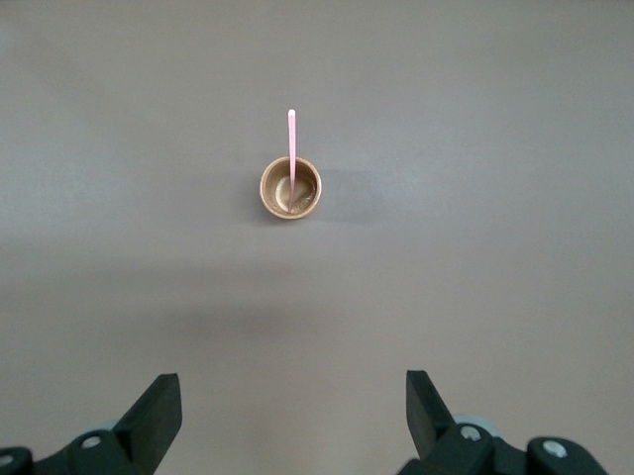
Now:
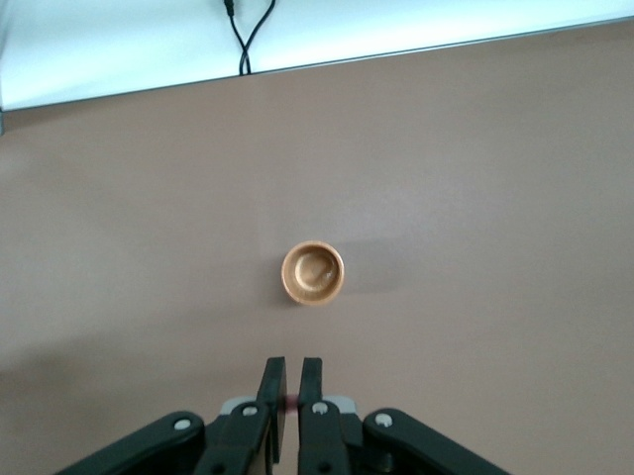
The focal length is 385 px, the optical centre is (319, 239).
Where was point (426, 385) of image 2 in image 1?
[385, 316]
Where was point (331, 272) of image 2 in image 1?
[310, 196]
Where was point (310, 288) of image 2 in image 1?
[287, 207]
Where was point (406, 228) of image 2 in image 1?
[391, 164]
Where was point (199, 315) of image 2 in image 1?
[177, 220]
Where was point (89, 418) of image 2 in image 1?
[62, 303]
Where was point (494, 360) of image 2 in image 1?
[453, 303]
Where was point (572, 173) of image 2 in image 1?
[562, 134]
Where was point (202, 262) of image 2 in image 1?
[186, 170]
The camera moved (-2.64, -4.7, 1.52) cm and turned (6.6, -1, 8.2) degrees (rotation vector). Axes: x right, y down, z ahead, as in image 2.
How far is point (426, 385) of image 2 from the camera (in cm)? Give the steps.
Same point in image 1: (385, 316)
Lens distortion: small
Without the rotation = (385, 316) rotated by (-6.6, 1, -8.2) degrees = (408, 352)
Parallax in y = 352 - 385 = -33 px
Pixels from centre = 352 - 239 = 113 px
Depth = (focal length * move down - pixels from centre * move ahead) / parallax = (385 * (-4.7) - 113 * 1.52) / (-33) = (-1809.5 - 171.76) / (-33) = -1981.26 / (-33) = 60.0 cm
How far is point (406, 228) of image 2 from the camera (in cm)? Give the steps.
Same point in image 1: (391, 164)
Lens distortion: small
Without the rotation = (391, 164) rotated by (-6.6, 1, -8.2) degrees = (389, 199)
Parallax in y = 199 - 228 = -29 px
Pixels from centre = 199 - 239 = -40 px
Depth = (focal length * move down - pixels from centre * move ahead) / parallax = (385 * (-4.7) - (-40) * 1.52) / (-29) = (-1809.5 - (-60.8)) / (-29) = -1748.7 / (-29) = 60.3 cm
